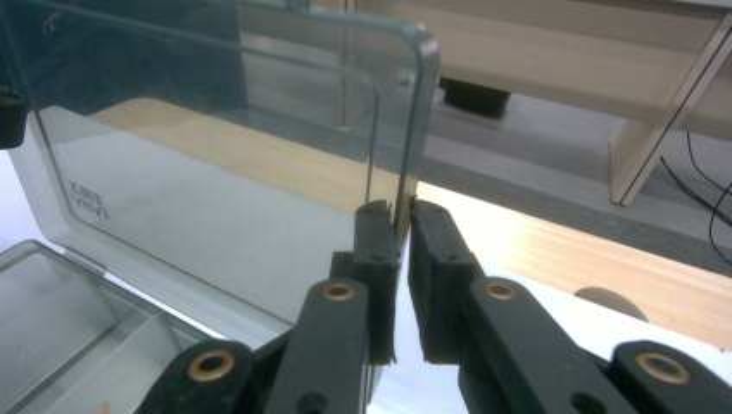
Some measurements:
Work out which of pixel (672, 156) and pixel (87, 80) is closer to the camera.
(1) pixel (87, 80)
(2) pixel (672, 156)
(1) pixel (87, 80)
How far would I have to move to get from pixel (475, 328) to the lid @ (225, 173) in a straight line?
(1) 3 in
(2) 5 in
(2) 5 in
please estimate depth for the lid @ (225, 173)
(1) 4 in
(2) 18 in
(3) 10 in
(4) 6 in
(4) 6 in
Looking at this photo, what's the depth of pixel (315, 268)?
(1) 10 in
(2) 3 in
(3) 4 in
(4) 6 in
(4) 6 in
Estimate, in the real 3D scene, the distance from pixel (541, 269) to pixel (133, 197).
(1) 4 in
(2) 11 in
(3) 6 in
(2) 11 in
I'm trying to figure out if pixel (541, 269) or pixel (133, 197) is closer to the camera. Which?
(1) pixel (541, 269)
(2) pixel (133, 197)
(2) pixel (133, 197)
